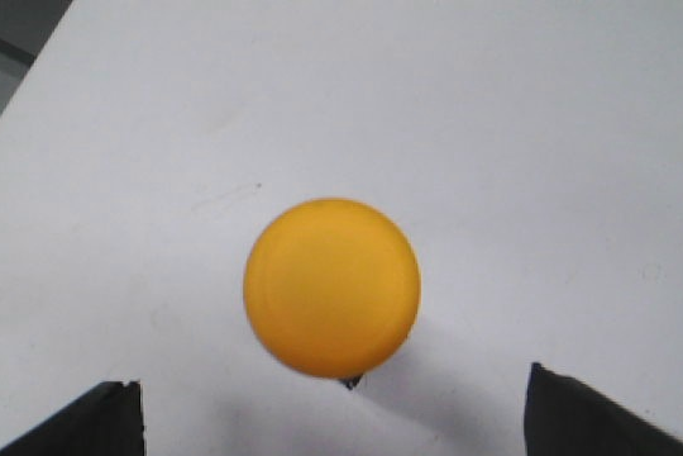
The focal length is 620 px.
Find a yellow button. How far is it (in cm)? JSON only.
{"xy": [330, 286], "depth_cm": 13.2}
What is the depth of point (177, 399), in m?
0.201
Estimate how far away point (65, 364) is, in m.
0.201
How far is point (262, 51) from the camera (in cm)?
22.5
